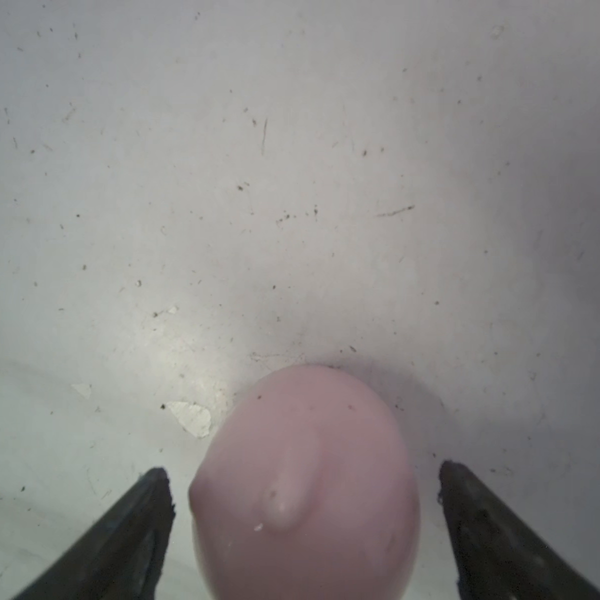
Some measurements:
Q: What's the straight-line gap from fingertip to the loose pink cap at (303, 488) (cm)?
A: 2.4 cm
